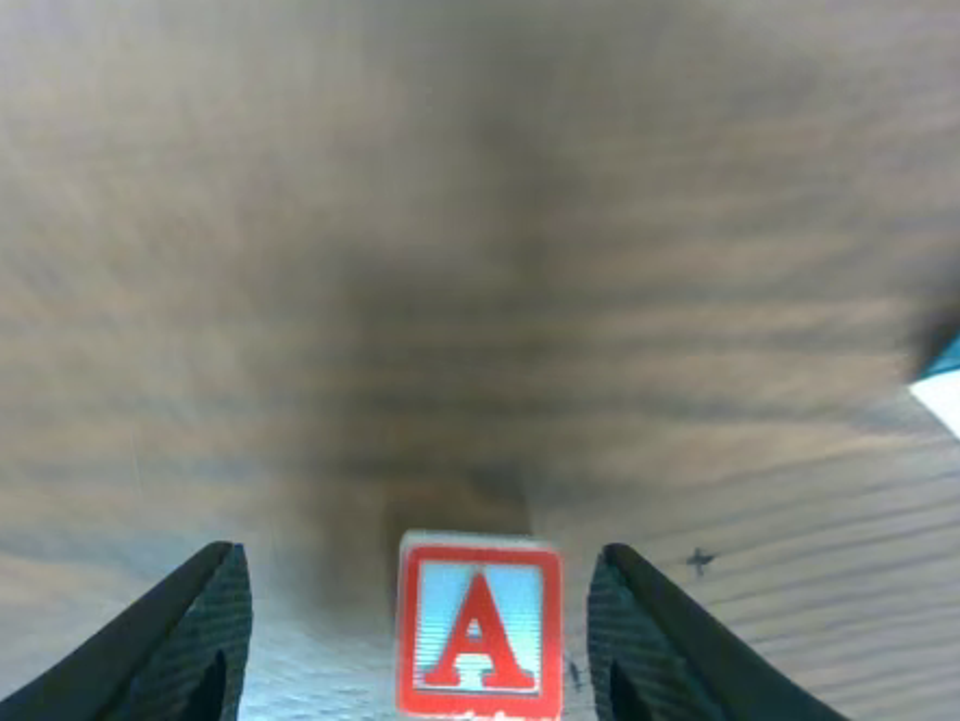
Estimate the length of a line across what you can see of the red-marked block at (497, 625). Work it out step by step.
True size ≈ 3.0 cm
Endpoints: (398, 625), (561, 625)
Size in the image = 561 − 398 = 163 px
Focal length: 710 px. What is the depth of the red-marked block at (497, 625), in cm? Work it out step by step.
Distance from the camera = focal length × true size / size in the image = 710 × 3.0 / 163 = 13.1 cm
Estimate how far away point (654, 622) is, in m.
0.071
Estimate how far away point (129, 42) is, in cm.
19.1
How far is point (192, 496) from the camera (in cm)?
16.3
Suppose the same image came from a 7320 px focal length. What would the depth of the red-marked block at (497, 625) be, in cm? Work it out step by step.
Distance from the camera = focal length × true size / size in the image = 7320 × 3.0 / 163 = 134.7 cm
